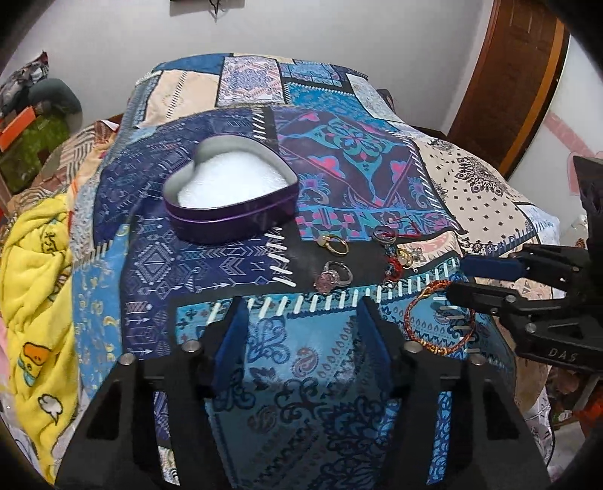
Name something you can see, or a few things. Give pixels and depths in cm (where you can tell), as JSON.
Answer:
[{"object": "purple heart-shaped tin", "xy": [230, 222], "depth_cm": 14.7}, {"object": "yellow blanket", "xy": [34, 302]}, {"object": "pink stone", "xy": [334, 279], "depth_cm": 15.4}, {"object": "red-gold braided bracelet", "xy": [439, 320]}, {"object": "wooden door", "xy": [505, 87]}, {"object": "gold ring", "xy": [334, 243]}]

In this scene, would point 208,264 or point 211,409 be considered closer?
point 211,409

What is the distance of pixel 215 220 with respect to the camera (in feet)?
0.462

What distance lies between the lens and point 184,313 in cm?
12.2

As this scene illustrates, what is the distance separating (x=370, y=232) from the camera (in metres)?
0.196

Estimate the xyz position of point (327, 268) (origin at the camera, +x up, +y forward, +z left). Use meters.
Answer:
(-0.017, 0.159, -0.017)

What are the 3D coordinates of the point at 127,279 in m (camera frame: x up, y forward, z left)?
(-0.026, 0.129, 0.125)

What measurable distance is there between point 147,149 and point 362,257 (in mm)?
246

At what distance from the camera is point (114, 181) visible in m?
0.176

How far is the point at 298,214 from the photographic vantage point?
18.7 centimetres

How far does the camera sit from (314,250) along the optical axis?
0.552 feet

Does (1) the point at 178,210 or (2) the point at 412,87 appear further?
(2) the point at 412,87

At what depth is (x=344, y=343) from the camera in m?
0.122

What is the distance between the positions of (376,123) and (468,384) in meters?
0.571

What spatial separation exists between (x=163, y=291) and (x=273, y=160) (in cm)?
13.1

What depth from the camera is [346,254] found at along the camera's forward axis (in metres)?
0.172

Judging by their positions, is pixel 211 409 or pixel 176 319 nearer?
pixel 211 409

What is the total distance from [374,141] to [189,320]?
273mm
